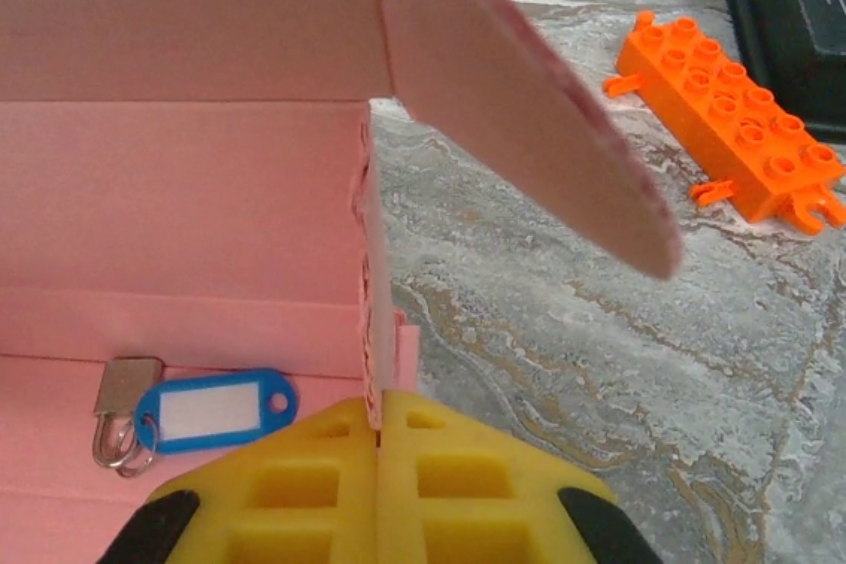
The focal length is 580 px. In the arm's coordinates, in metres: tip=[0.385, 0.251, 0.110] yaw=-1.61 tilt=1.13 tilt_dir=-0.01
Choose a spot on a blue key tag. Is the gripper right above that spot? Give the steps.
Blue key tag: pixel (214, 411)
Going straight down, the gripper lands at: (398, 534)
Error right in the picture ≈ -0.051 m
Error up in the picture ≈ 0.030 m
Picture right, in the arm's axes = (cos(yaw), sin(yaw)) = (cos(-1.61), sin(-1.61)) = (-0.039, -0.999)
Picture up, in the arm's axes = (-sin(yaw), cos(yaw)) = (0.999, -0.039)
Move = error right × picture right + error up × picture up = -0.051 × (-0.039, -0.999) + 0.030 × (0.999, -0.039) = (0.032, 0.050) m
New position = tip + move = (0.385, 0.251) + (0.032, 0.050) = (0.417, 0.301) m
Length of the move = √(0.032² + 0.050²) = 0.059 m
Lined up (within 0.02 m)? 0.059 ≥ 0.02, so no
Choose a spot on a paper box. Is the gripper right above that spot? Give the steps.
Paper box: pixel (227, 227)
Going straight down, the gripper lands at: (398, 534)
Error right in the picture ≈ -0.030 m
Error up in the picture ≈ 0.041 m
Picture right, in the arm's axes = (cos(yaw), sin(yaw)) = (cos(-1.61), sin(-1.61)) = (-0.039, -0.999)
Picture up, in the arm's axes = (-sin(yaw), cos(yaw)) = (0.999, -0.039)
Move = error right × picture right + error up × picture up = -0.030 × (-0.039, -0.999) + 0.041 × (0.999, -0.039) = (0.042, 0.028) m
New position = tip + move = (0.385, 0.251) + (0.042, 0.028) = (0.427, 0.279) m
Length of the move = √(0.042² + 0.028²) = 0.050 m
Lined up (within 0.02 m)? 0.050 ≥ 0.02, so no
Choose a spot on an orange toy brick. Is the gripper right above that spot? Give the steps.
Orange toy brick: pixel (758, 154)
Going straight down, the gripper lands at: (398, 534)
Error right in the picture ≈ 0.140 m
Error up in the picture ≈ 0.118 m
Picture right, in the arm's axes = (cos(yaw), sin(yaw)) = (cos(-1.61), sin(-1.61)) = (-0.039, -0.999)
Picture up, in the arm's axes = (-sin(yaw), cos(yaw)) = (0.999, -0.039)
Move = error right × picture right + error up × picture up = 0.140 × (-0.039, -0.999) + 0.118 × (0.999, -0.039) = (0.112, -0.144) m
New position = tip + move = (0.385, 0.251) + (0.112, -0.144) = (0.497, 0.107) m
Length of the move = √(0.112² + (-0.144)²) = 0.182 m
Lined up (within 0.02 m)? 0.182 ≥ 0.02, so no
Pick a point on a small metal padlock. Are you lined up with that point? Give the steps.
Small metal padlock: pixel (127, 376)
Going straight down, the gripper lands at: (398, 534)
Error right in the picture ≈ -0.081 m
Error up in the picture ≈ 0.043 m
Picture right, in the arm's axes = (cos(yaw), sin(yaw)) = (cos(-1.61), sin(-1.61)) = (-0.039, -0.999)
Picture up, in the arm's axes = (-sin(yaw), cos(yaw)) = (0.999, -0.039)
Move = error right × picture right + error up × picture up = -0.081 × (-0.039, -0.999) + 0.043 × (0.999, -0.039) = (0.046, 0.079) m
New position = tip + move = (0.385, 0.251) + (0.046, 0.079) = (0.431, 0.330) m
Length of the move = √(0.046² + 0.079²) = 0.091 m
Lined up (within 0.02 m)? 0.091 ≥ 0.02, so no
